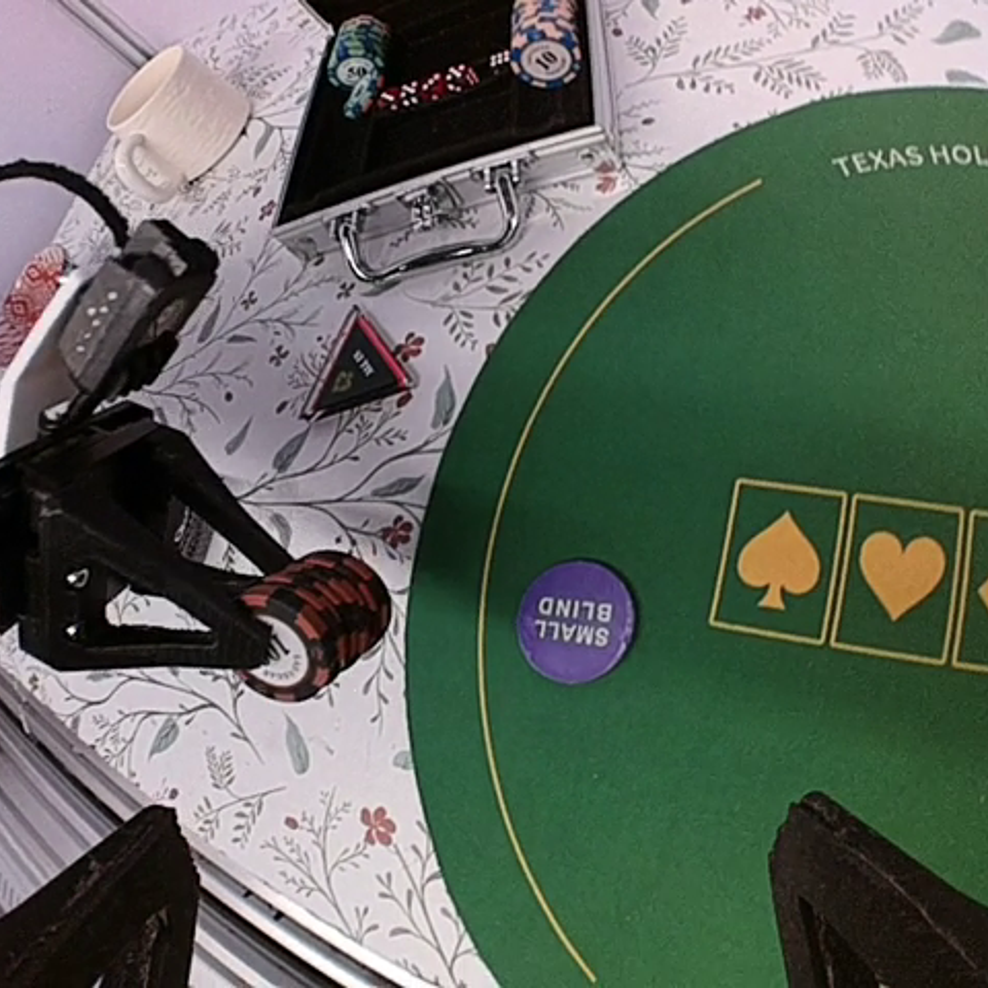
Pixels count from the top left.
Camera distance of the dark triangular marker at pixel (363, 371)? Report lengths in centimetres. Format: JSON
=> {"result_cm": 35.0}
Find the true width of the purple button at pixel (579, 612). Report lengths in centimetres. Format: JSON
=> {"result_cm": 4.7}
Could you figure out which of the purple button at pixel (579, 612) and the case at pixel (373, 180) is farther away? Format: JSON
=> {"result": "case"}
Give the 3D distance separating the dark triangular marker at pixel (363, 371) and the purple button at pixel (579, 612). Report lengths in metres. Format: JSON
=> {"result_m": 0.168}
